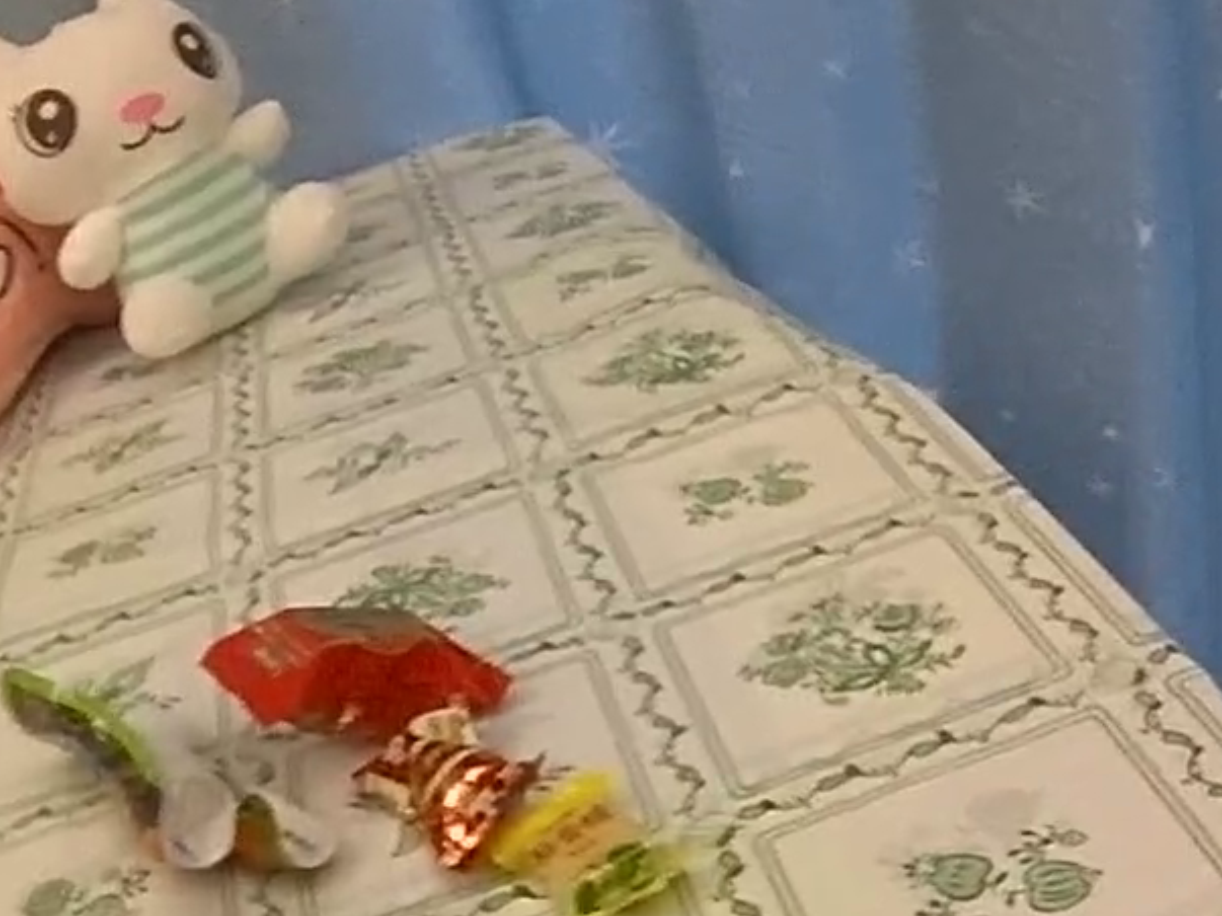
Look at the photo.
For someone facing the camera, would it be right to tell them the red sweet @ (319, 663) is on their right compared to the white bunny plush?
no
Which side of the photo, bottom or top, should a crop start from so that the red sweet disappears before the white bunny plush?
bottom
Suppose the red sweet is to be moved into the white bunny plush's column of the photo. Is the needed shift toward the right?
no
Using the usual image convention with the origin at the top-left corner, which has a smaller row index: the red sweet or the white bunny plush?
the white bunny plush
